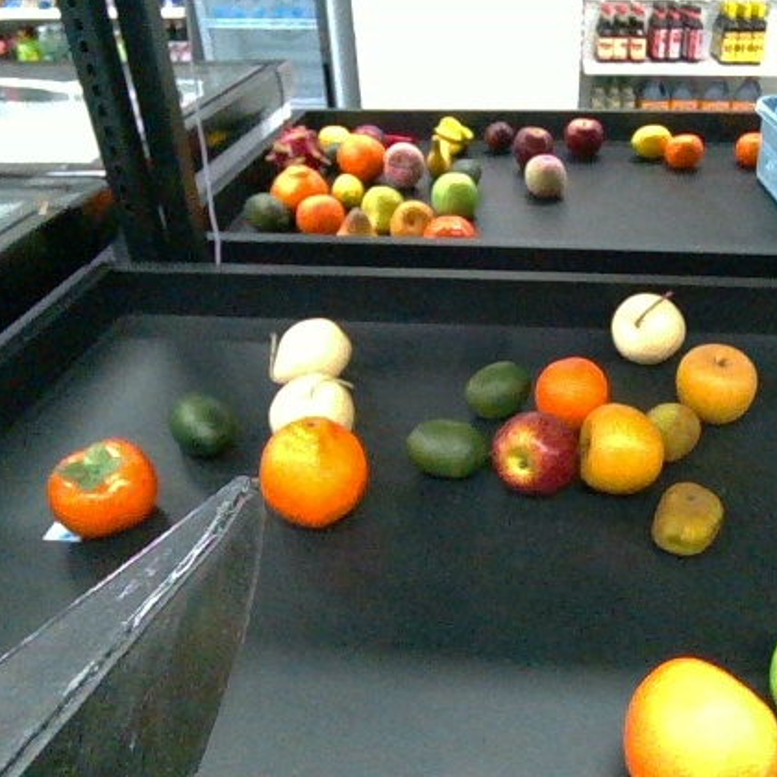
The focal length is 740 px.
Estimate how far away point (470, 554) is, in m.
0.651
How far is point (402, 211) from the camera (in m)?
1.227
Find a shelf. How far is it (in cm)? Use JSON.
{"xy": [461, 629], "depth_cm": 58.5}
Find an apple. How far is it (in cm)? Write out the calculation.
Position in the image: (533, 452)
Edge pixels: (493, 453), (578, 453)
Span in pixels = 578 - 493 = 85 px
Actual span: about 8.1 cm
Depth = focal length * actual span / span in pixels = 740 * 8.1 / 85 = 70.5 cm
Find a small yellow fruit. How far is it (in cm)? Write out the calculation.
Position in the image: (674, 428)
Edge pixels: (667, 403), (687, 454)
Span in pixels = sqrt((687 - 667)^2 + (454 - 403)^2) = 55 px
Actual span: about 5.6 cm
Depth = focal length * actual span / span in pixels = 740 * 5.6 / 55 = 75.3 cm
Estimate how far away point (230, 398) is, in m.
0.857
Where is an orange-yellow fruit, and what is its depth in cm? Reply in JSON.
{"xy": [618, 450], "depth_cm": 68.4}
